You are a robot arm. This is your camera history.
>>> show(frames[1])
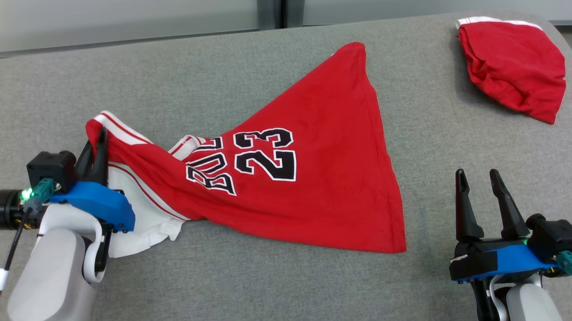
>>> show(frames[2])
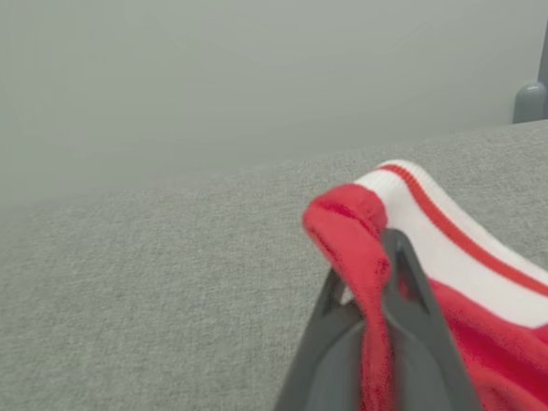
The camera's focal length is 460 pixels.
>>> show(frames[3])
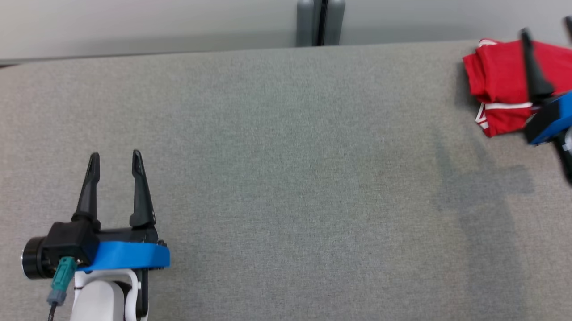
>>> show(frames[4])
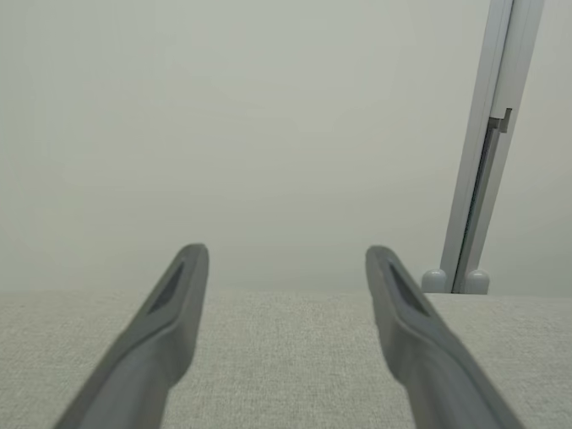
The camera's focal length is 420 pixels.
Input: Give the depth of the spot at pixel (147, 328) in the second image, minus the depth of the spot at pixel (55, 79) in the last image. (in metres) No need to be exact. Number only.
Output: -0.38
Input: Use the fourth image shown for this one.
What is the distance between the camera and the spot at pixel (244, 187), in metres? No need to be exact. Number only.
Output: 0.65
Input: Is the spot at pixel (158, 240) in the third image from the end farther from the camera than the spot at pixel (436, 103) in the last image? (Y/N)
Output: N
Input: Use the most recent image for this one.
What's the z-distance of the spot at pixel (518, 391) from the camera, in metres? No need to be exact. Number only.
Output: 0.26
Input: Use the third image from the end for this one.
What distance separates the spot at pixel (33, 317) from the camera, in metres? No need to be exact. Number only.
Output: 0.25
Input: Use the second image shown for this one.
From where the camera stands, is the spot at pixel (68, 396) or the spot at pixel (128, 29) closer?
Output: spot at pixel (68, 396)
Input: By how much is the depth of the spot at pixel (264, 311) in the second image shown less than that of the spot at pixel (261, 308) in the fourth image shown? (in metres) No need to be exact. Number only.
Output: 0.16
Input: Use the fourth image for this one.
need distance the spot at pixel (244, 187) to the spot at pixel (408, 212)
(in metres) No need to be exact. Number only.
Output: 0.26
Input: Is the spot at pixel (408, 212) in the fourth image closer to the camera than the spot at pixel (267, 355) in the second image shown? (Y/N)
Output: N
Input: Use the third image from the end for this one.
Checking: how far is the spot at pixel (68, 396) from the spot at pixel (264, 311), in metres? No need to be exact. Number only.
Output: 0.08
